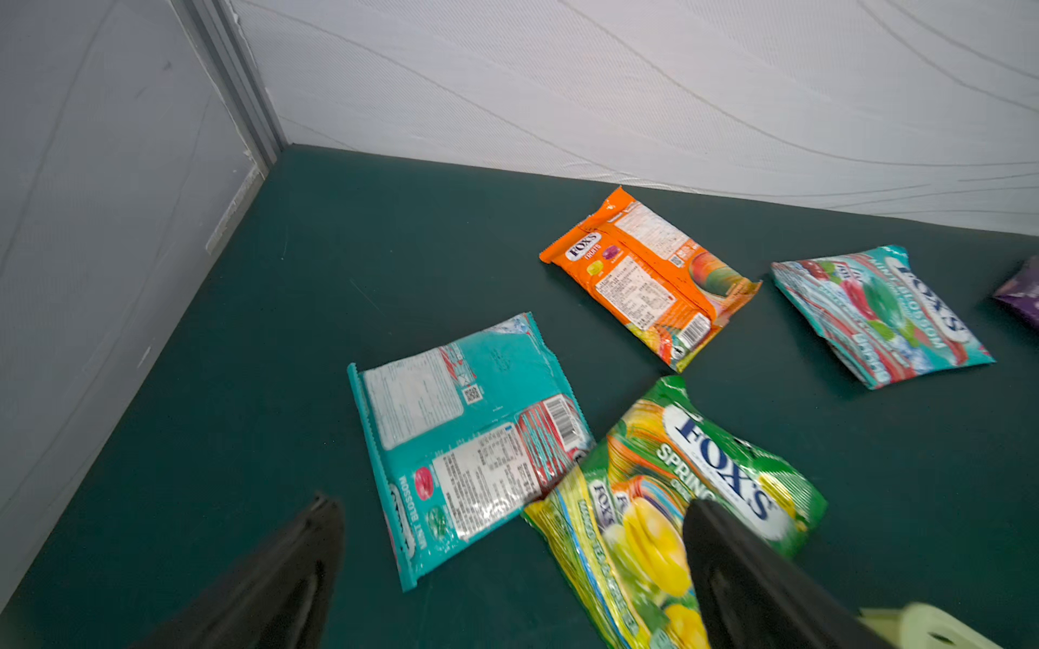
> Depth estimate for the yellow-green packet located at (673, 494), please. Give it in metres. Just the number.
0.24
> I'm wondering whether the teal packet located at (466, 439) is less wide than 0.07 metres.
No.
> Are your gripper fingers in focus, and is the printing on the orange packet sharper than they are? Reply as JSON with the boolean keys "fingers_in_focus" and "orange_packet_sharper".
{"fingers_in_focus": false, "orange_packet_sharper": true}
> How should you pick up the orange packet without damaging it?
Grip it gently across its sides and avoid squeezing hard or pulling at the sealed ends, so the wrapper doesn't tear.
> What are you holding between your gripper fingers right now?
Nothing, the fingers are apart
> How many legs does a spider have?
A spider has eight legs.
